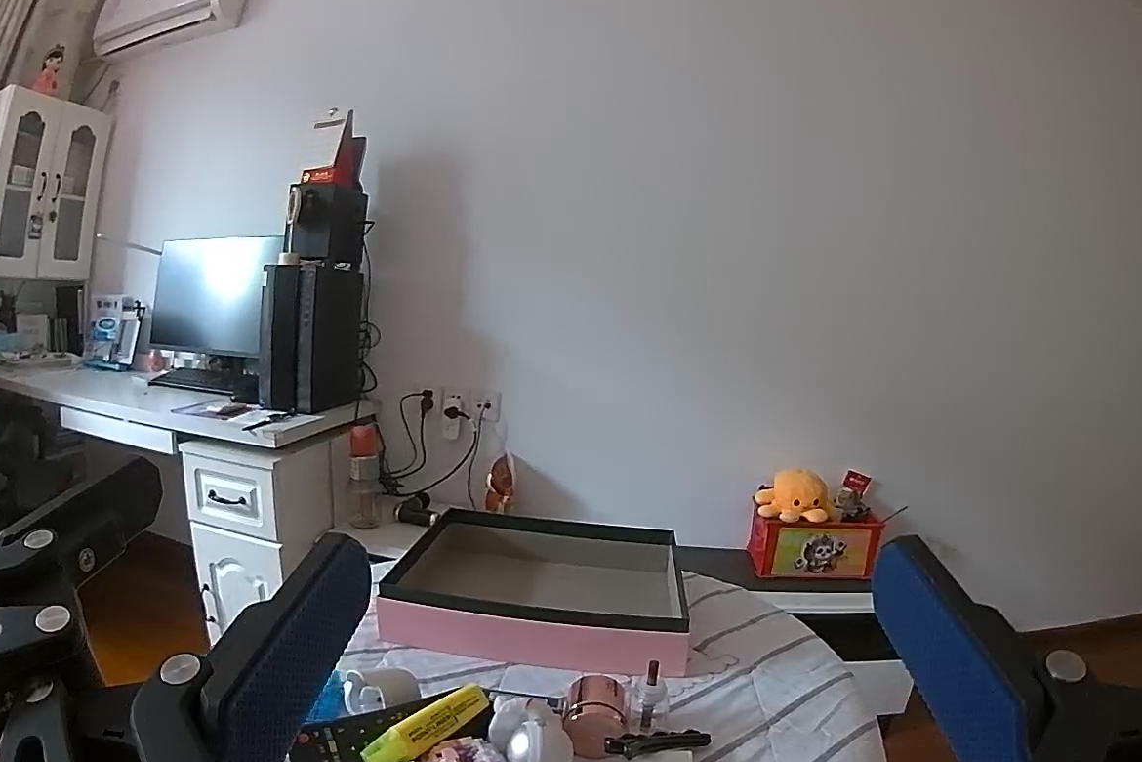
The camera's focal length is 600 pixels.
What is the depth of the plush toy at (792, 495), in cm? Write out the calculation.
True size ≈ 19.2 cm
Opposite edges: (754, 495), (829, 495)
Size in pixels = 829 - 754 = 75 px
Depth = focal length × true size / size in pixels = 600 × 19.2 / 75 = 153.6 cm
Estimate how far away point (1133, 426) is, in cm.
155.8
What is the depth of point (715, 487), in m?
1.63
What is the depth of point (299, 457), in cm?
122.6
